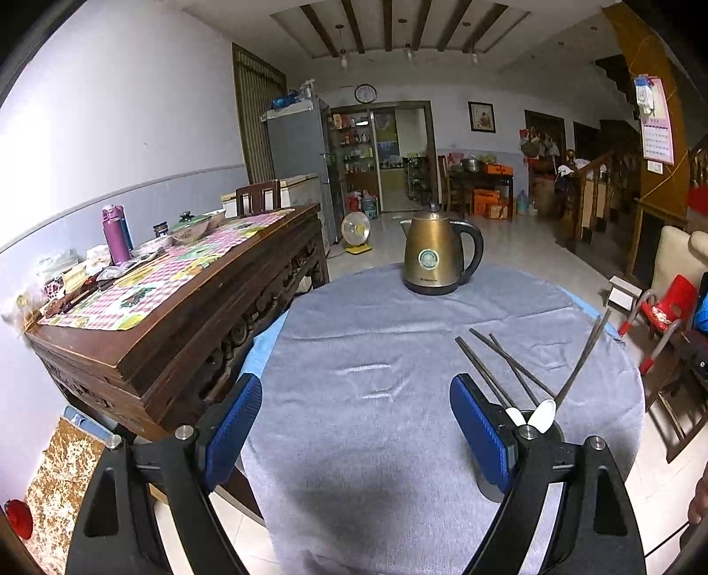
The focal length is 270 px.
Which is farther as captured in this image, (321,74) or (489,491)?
(321,74)

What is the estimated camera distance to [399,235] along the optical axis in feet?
10.709

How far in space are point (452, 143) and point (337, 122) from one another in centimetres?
203.3

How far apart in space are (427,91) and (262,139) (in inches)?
118.95

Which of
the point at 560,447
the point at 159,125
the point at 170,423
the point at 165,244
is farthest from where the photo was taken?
the point at 159,125

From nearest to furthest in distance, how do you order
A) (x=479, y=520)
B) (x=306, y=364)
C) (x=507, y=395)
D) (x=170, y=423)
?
(x=479, y=520) < (x=170, y=423) < (x=507, y=395) < (x=306, y=364)

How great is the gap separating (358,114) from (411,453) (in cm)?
501.7

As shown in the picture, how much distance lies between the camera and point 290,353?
544 millimetres

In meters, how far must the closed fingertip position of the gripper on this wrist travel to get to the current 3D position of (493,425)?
0.073

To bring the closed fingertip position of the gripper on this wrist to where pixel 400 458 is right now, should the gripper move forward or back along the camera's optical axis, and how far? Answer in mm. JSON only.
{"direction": "forward", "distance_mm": 188}

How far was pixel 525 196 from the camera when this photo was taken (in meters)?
3.938

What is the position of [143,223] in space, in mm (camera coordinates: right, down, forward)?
(-1182, -454, 1141)

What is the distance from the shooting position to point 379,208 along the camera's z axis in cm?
453.1

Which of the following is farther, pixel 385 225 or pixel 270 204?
pixel 385 225

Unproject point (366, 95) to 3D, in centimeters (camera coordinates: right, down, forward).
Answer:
(21.3, -354.6, 362.0)

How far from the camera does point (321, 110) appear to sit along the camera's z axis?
2540 millimetres

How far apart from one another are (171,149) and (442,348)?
1915mm

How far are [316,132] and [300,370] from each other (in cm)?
288.0

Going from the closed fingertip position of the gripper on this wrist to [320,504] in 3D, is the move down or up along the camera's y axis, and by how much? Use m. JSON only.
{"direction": "down", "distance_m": 0.215}

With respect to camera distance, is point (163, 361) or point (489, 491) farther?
point (163, 361)

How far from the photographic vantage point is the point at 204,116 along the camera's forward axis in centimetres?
152.2

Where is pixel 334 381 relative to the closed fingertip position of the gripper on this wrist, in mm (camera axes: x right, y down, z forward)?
(-33, 103, 335)

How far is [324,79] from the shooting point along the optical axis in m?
3.434

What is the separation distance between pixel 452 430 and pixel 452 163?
471.1 cm

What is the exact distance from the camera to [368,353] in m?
0.524

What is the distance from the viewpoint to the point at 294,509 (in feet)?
0.867

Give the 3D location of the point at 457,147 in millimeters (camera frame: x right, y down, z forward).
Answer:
(1803, -2715, 3890)
